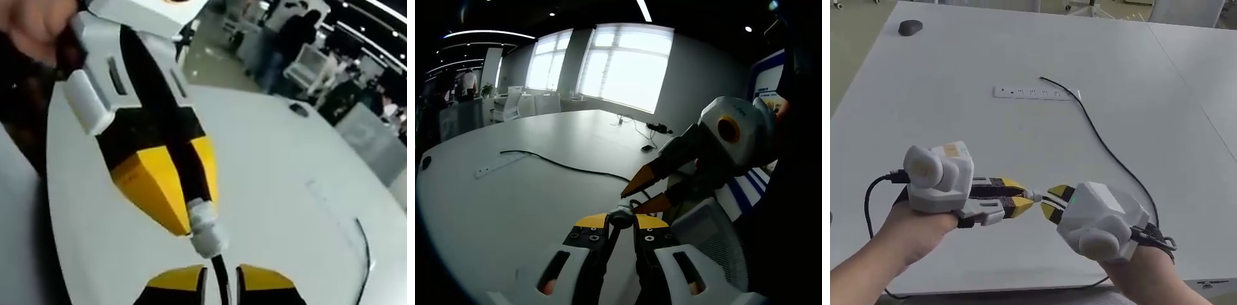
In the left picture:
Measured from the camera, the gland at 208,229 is 0.109 m away.
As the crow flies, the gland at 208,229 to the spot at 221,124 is 0.509 m.
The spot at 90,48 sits 0.096 m from the camera.
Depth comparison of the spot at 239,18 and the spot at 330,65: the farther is the spot at 239,18.
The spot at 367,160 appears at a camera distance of 0.904 m.
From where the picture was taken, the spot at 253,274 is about 0.088 m away.
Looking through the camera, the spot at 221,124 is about 0.604 m away.
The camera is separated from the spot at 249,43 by 3.652 m.
